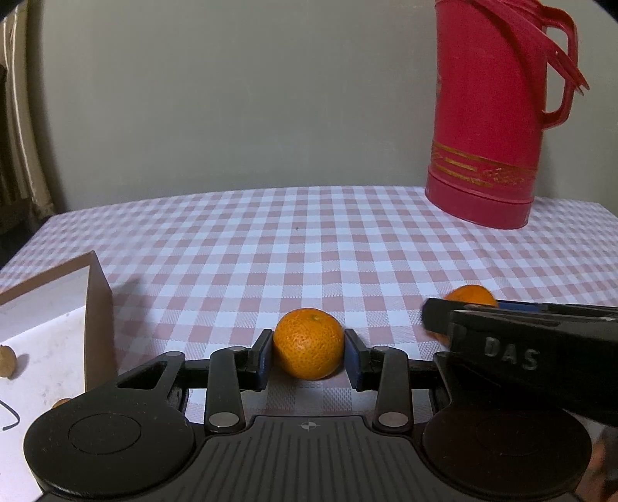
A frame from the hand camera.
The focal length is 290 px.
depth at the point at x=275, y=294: 21.3 cm
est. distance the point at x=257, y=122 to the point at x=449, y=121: 25.8 cm
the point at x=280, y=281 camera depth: 22.5 cm
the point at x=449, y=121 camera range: 27.2 cm
